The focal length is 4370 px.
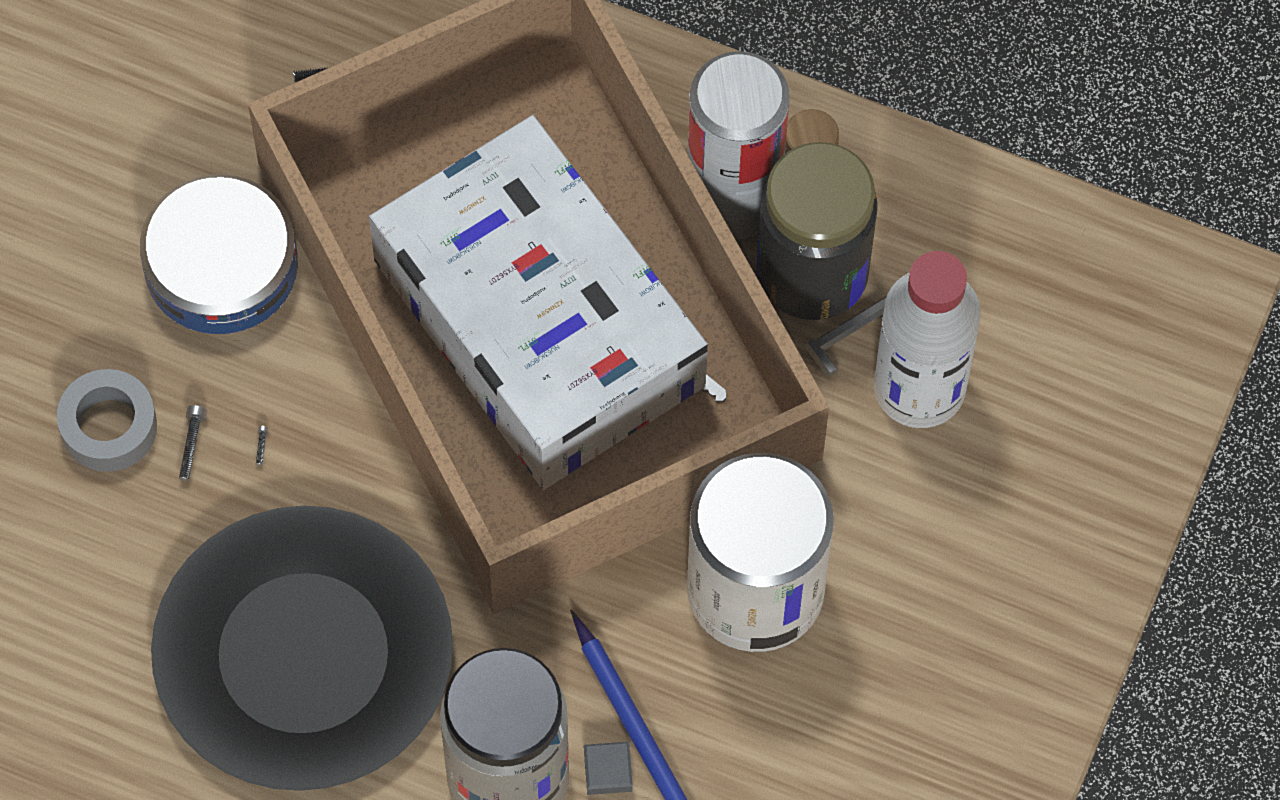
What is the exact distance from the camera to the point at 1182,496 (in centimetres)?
237.5

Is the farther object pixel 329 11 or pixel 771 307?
pixel 329 11

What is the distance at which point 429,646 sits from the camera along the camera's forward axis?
2.326m

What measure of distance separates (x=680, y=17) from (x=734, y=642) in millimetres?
1049

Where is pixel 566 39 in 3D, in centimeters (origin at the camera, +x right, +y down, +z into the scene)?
(-4.2, -20.4, 247.7)

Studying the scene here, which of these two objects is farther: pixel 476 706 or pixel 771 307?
pixel 771 307

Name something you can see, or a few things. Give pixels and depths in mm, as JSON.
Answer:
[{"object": "plate", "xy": [301, 648], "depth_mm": 2334}, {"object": "hex key", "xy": [839, 334], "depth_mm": 2403}]

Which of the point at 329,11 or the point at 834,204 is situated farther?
the point at 329,11

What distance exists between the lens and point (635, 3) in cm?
329.3

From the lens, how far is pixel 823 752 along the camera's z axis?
2.318 metres

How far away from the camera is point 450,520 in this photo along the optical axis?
2.344 meters

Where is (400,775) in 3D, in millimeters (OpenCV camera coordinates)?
(-127, 199, 2312)

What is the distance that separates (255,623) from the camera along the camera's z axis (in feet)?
7.676

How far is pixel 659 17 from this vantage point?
3.289m

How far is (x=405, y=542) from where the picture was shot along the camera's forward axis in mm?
2347

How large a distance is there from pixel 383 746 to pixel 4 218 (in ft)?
1.252

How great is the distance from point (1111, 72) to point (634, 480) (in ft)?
3.314

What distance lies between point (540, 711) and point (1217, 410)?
0.444 metres
